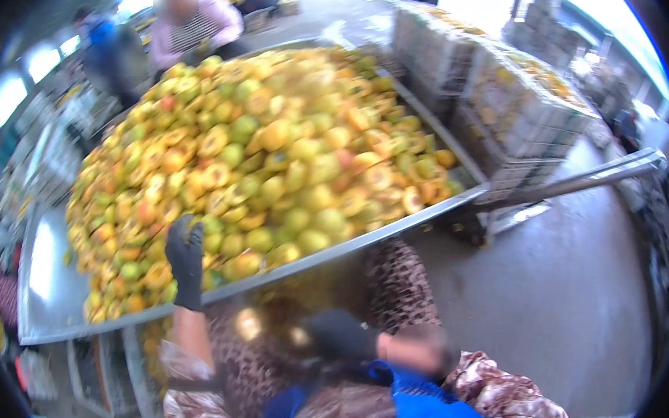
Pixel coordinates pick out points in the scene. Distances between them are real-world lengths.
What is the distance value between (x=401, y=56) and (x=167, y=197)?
1.166 m

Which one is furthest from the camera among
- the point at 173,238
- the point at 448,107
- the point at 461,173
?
the point at 448,107

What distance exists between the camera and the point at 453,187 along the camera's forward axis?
560 millimetres

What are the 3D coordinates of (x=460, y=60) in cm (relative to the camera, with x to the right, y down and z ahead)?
(46.0, -54.7, 65.1)

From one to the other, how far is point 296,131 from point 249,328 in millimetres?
411

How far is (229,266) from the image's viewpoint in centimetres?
45.2

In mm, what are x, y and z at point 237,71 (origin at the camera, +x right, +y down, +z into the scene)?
(-251, -364, 509)

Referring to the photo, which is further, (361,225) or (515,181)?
(515,181)

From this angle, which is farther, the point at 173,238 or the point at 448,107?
the point at 448,107

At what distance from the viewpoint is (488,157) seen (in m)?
0.730

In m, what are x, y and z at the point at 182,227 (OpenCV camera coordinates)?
(-0.274, 0.032, 0.362)

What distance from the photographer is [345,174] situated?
51.7cm

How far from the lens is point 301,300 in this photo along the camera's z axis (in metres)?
0.670

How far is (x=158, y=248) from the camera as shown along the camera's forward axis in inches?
17.37

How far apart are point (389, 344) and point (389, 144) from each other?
1.396 ft

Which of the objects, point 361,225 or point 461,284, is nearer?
point 361,225

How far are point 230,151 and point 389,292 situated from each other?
1.582ft

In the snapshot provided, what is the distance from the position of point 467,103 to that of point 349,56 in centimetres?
48.8

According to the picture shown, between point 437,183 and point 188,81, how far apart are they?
761mm

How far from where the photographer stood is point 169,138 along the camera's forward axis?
1.691 ft

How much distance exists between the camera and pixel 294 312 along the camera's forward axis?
658 millimetres

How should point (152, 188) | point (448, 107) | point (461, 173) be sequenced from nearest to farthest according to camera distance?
1. point (152, 188)
2. point (461, 173)
3. point (448, 107)

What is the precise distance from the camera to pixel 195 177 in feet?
1.593
